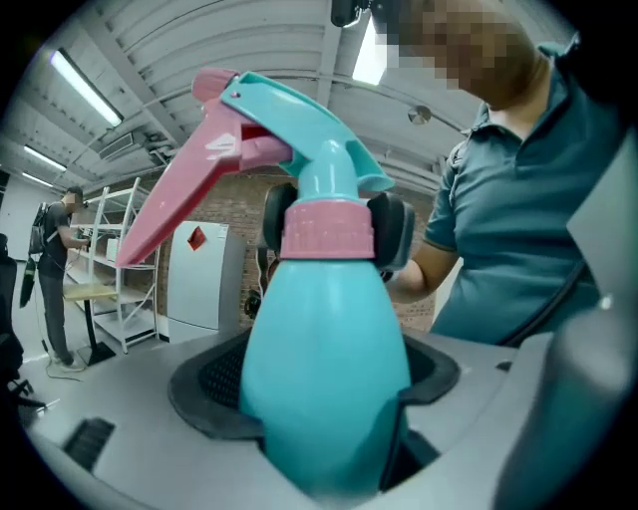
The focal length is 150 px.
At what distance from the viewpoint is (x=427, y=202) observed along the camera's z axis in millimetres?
1911

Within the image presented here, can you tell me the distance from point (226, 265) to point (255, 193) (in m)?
0.996

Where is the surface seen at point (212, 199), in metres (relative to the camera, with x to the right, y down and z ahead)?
(-1.308, -0.697, 1.600)

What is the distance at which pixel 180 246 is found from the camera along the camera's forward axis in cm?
95.9

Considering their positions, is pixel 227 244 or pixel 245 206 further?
pixel 245 206

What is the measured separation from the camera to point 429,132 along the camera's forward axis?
120.2 cm

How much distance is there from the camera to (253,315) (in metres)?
0.947

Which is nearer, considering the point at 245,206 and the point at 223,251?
the point at 223,251

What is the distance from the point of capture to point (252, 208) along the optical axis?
1645 mm

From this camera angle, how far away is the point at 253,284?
1584 millimetres

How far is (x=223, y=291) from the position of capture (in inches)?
42.25

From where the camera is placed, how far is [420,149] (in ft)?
4.900

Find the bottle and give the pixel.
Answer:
(325, 340)

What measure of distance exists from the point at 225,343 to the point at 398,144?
2.304m

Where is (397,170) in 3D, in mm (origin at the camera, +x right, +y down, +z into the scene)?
(966, -1033, 1574)

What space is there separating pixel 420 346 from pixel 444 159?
2.573 metres

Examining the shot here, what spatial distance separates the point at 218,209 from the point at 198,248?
846mm
